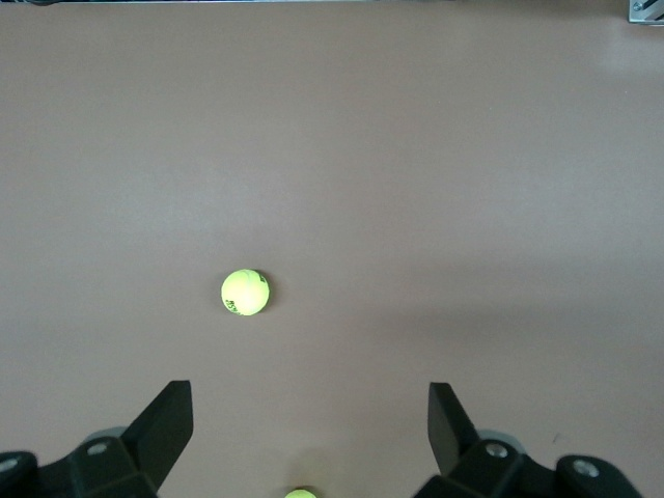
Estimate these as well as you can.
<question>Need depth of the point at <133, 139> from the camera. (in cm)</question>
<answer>61.0</answer>
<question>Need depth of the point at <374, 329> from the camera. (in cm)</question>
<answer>63.0</answer>
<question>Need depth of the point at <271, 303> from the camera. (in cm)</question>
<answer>62.7</answer>
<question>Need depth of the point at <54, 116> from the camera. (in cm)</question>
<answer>60.8</answer>
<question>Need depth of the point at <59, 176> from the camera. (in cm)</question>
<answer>61.3</answer>
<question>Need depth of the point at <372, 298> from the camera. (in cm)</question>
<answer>62.7</answer>
